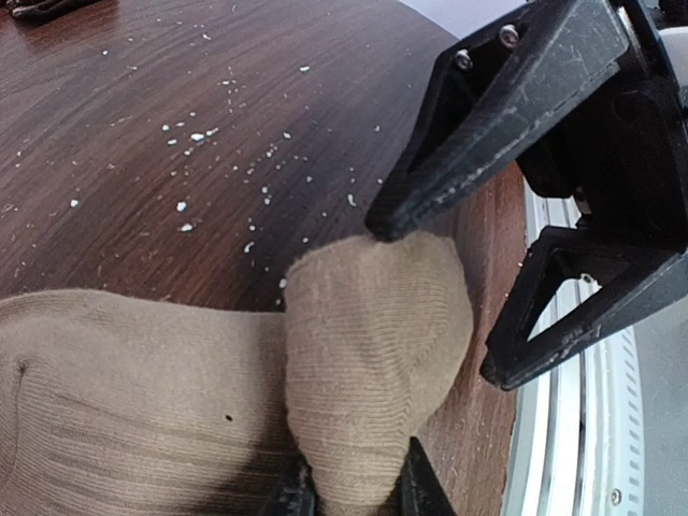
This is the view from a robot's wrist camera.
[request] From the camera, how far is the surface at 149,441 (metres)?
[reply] 0.076m.
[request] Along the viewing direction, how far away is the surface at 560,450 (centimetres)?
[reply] 14.2cm.
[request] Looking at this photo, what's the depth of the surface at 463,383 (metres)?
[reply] 0.138m.
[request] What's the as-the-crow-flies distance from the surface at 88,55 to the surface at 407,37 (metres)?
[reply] 0.314m.
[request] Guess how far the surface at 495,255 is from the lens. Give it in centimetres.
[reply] 19.1cm.
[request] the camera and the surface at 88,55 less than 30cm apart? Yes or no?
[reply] Yes.
